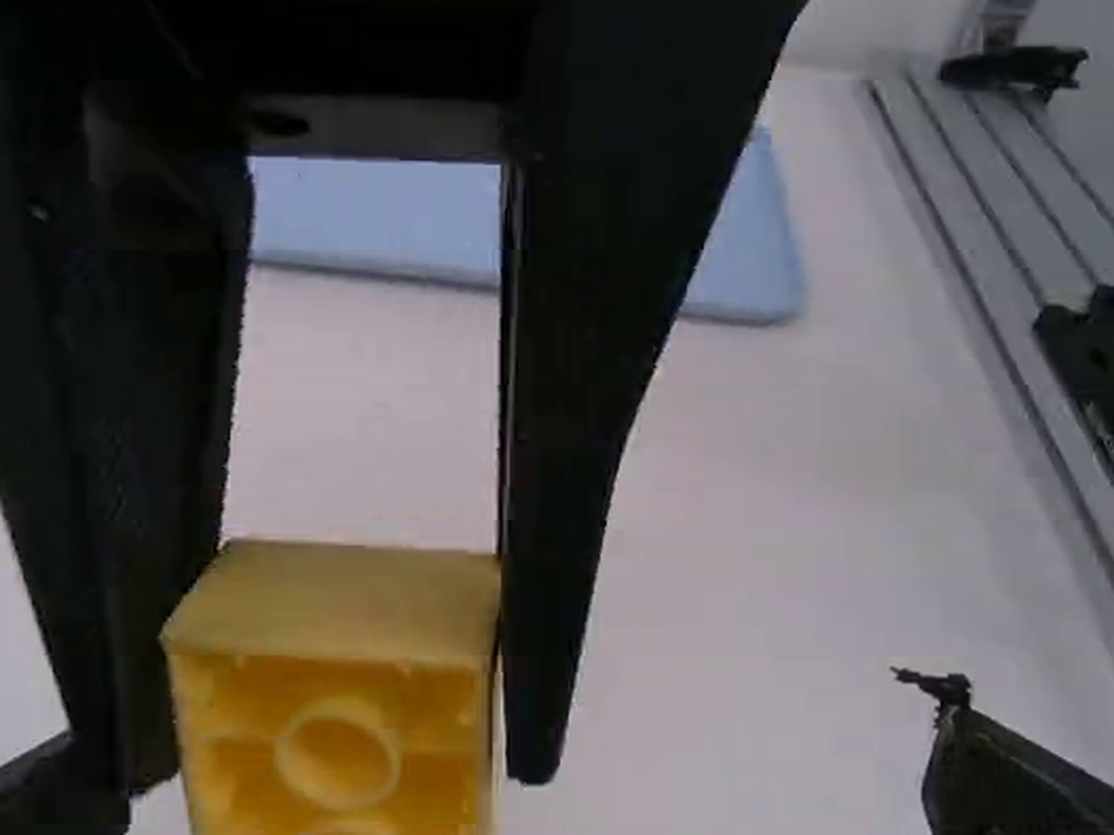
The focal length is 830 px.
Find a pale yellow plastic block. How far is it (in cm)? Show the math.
Pixel: (328, 664)
Edges: (183, 748), (490, 758)
Apparent span = sqrt((490 - 183)^2 + (758 - 748)^2) = 307 px
True span ≈ 3.0 cm
Distance from the camera = focal length * true span / apparent span = 830 * 3.0 / 307 = 8.1 cm
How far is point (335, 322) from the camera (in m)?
0.46
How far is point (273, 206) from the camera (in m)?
0.53
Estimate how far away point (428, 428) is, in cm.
40.2
